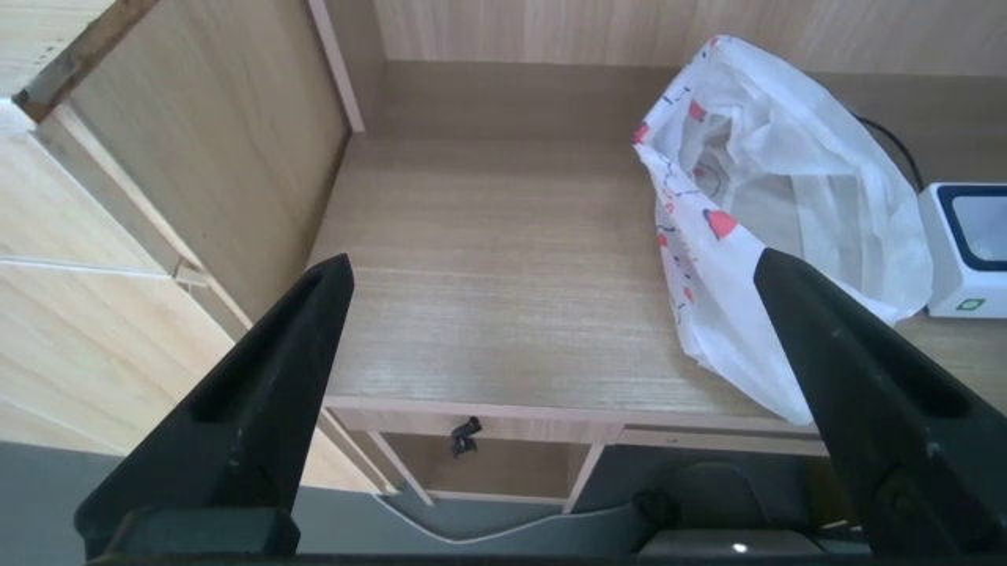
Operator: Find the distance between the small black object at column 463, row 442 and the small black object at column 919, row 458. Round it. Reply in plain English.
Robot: Looks like 42 cm.
